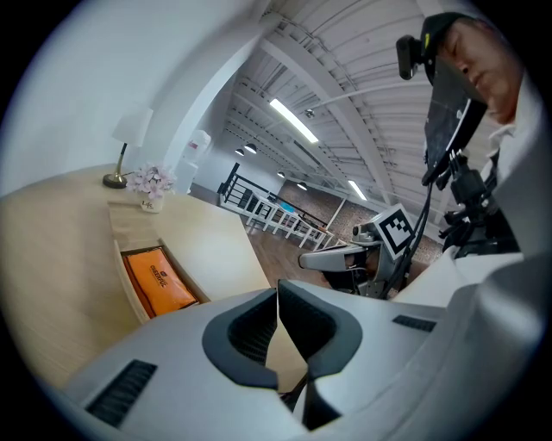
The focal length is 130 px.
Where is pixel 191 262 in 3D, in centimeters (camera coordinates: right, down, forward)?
(-26.2, 13.2, 35.0)

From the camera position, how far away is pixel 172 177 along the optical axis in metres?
0.423

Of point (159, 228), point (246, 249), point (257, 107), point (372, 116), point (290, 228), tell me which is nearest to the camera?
point (159, 228)

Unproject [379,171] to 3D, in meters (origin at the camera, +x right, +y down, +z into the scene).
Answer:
(2.342, -1.091, 2.409)

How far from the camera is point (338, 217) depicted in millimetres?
4256

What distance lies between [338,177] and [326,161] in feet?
2.304

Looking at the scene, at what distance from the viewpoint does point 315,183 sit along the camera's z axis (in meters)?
4.761

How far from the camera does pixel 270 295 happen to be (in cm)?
8.7

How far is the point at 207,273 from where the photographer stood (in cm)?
35.0

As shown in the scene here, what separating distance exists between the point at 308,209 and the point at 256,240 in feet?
8.248

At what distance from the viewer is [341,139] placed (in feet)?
8.185

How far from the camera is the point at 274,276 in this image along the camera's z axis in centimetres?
192.3

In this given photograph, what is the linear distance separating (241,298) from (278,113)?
3.642 m

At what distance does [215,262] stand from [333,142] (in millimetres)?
3463

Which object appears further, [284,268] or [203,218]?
[284,268]

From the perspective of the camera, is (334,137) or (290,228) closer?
(334,137)

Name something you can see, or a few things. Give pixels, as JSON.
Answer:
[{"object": "pack", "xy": [156, 281]}]

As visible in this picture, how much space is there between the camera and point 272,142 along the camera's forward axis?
13.256 ft
